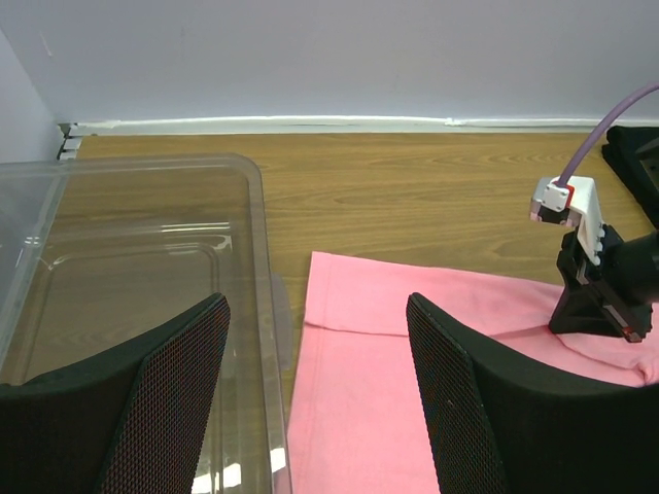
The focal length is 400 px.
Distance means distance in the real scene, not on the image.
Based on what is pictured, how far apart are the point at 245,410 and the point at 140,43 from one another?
1.587 feet

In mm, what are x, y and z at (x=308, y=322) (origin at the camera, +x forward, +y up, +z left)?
(442, -76, 26)

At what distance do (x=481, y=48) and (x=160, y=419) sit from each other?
66.3 centimetres

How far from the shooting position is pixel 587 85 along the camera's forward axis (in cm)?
67.1

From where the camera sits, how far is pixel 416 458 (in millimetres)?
375

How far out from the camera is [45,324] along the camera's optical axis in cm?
41.5

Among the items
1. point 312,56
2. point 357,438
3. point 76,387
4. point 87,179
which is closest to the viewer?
point 76,387

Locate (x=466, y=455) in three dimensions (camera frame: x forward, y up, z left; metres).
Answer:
(0.086, -0.044, -0.029)

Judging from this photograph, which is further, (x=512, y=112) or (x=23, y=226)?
(x=512, y=112)

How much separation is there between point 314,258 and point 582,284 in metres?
0.279

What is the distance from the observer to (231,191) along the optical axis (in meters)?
0.486

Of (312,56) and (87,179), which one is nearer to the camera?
(87,179)

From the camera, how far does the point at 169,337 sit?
10.0 centimetres

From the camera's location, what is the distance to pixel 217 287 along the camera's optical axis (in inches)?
17.97

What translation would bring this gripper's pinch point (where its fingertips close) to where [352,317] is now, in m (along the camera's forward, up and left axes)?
(0.301, -0.056, -0.028)

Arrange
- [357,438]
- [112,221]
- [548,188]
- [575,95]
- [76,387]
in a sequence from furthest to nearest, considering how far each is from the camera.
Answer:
[575,95] → [112,221] → [357,438] → [548,188] → [76,387]

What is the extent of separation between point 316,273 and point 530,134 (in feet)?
1.517

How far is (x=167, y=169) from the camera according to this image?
1.445 ft

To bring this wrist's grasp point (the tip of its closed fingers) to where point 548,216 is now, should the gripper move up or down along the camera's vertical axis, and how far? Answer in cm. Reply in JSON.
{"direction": "up", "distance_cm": 4.8}

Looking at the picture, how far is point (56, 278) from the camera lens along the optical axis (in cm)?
44.5

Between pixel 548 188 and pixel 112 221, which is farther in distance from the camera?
pixel 112 221

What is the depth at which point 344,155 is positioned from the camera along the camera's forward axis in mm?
601

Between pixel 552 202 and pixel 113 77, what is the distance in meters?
0.578

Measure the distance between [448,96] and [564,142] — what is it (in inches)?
8.38

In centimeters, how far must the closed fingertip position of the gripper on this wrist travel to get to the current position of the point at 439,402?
5.9

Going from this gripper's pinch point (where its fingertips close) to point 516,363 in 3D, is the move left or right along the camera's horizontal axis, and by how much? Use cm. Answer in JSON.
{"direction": "right", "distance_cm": 4.3}

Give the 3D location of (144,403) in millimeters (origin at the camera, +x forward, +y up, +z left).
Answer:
(85, -32, 40)
